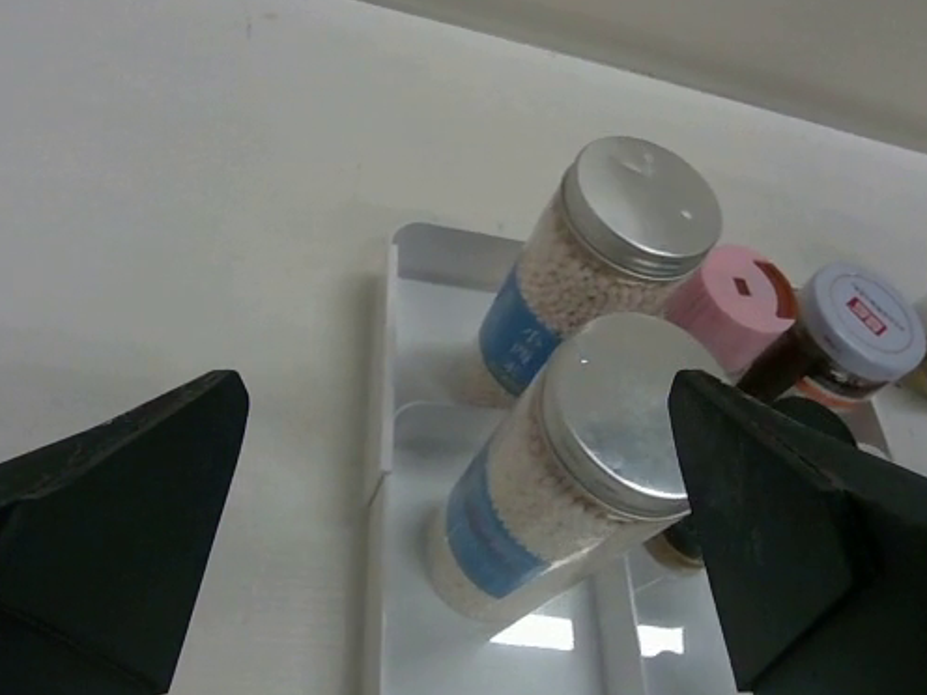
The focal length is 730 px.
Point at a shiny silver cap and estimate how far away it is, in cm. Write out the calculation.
Pixel: (638, 204)
Endpoints: (576, 161), (705, 253)
Size in pixels = √((705 − 576)² + (253 − 161)²) = 158 px
Real size ≈ 5.5 cm
Distance = focal length × real size / size in pixels = 730 × 5.5 / 158 = 25.4 cm
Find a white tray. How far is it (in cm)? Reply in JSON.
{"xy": [623, 660], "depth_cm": 29.7}
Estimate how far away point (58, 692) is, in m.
0.086
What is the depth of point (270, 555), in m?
0.293
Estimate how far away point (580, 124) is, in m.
0.525
